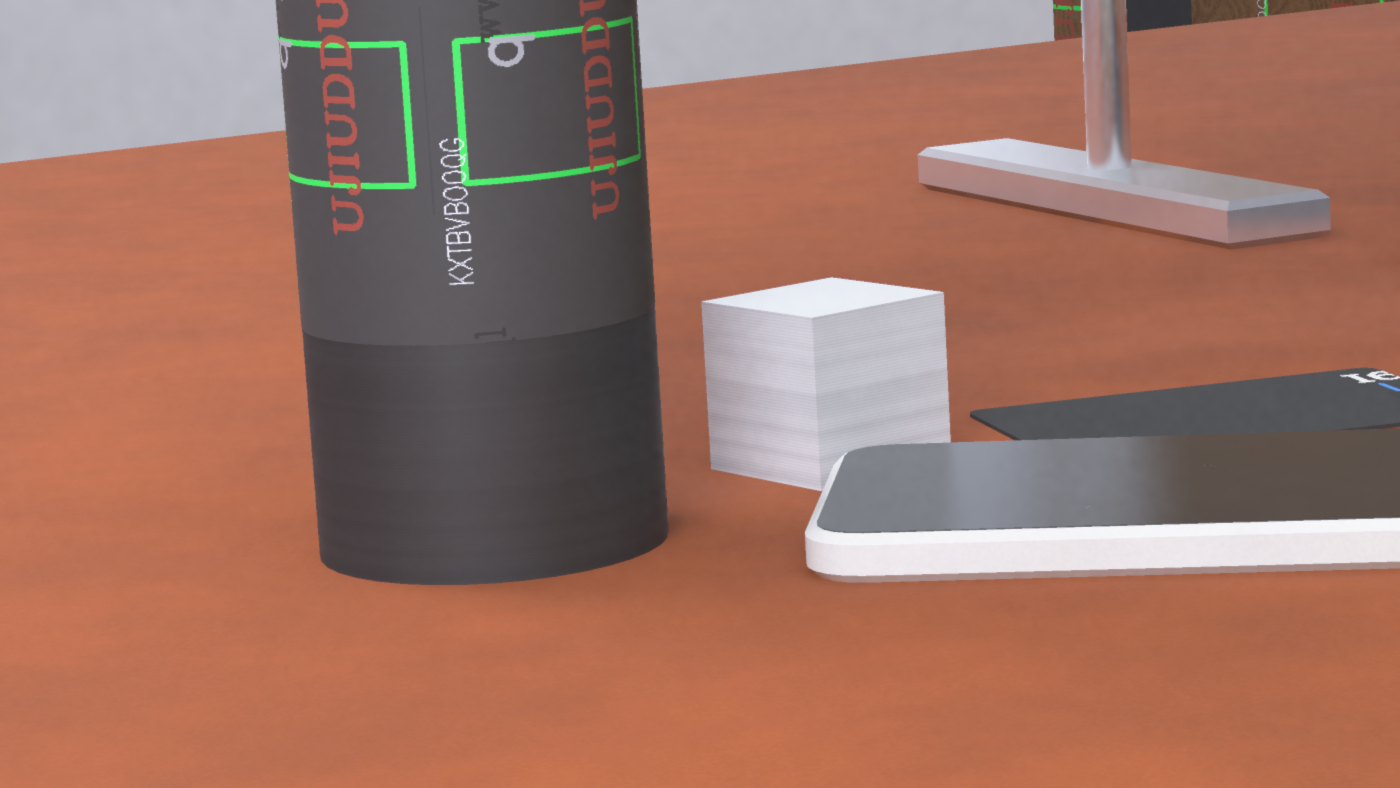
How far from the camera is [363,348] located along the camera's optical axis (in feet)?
1.98

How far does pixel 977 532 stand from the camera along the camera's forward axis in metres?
0.59

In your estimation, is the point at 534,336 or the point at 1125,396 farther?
the point at 1125,396

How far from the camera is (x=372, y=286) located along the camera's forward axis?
601mm

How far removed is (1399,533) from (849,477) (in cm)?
10.0

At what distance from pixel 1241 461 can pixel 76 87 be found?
289.4cm

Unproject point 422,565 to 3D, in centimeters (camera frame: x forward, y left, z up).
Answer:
(60.7, 4.6, -2.8)

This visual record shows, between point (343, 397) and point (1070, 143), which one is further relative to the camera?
point (1070, 143)

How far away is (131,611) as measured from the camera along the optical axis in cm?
60.2

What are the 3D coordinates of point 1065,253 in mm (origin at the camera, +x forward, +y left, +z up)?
(917, -91, 35)

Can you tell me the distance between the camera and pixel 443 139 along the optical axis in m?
0.59

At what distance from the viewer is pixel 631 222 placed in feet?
2.01

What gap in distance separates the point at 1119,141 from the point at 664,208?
13.9 cm

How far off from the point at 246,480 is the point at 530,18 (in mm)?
145

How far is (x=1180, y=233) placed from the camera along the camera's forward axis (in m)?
0.93

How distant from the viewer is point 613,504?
0.61 meters

